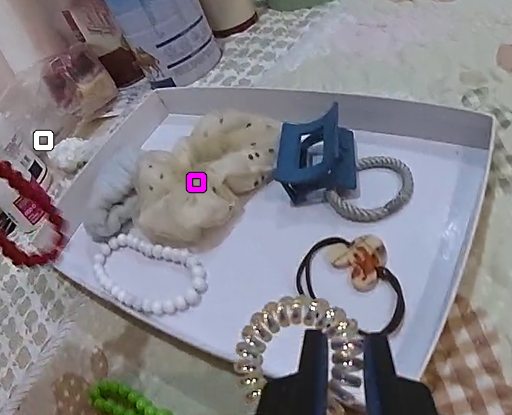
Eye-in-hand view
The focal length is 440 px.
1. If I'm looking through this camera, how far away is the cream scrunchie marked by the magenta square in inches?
12.4 in
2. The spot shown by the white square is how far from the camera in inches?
20.0 in
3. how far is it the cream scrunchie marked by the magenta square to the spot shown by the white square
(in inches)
12.2 in
